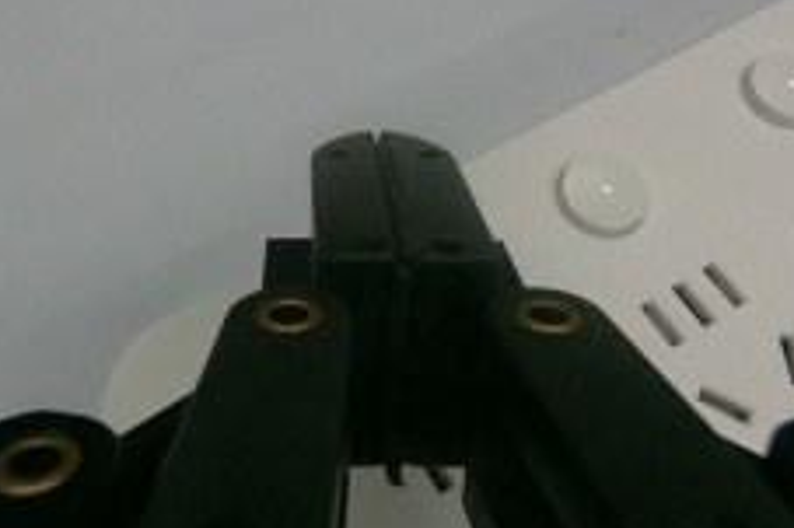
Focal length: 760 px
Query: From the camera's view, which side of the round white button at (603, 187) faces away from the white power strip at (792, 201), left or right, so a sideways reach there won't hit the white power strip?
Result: left
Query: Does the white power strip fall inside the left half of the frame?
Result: no
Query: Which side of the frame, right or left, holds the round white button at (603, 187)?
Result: right
